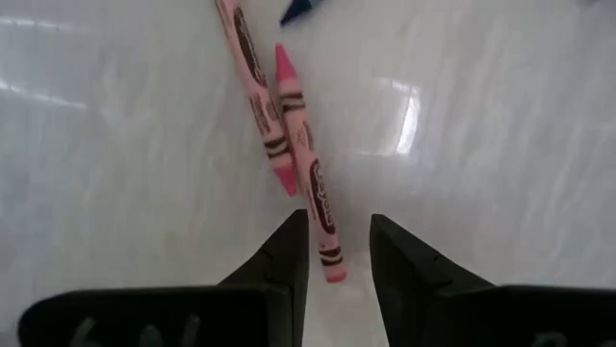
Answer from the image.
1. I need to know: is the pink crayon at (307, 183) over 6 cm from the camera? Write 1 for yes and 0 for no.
1
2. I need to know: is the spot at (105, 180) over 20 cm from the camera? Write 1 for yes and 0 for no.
0
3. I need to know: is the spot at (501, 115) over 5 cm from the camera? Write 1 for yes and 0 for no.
1
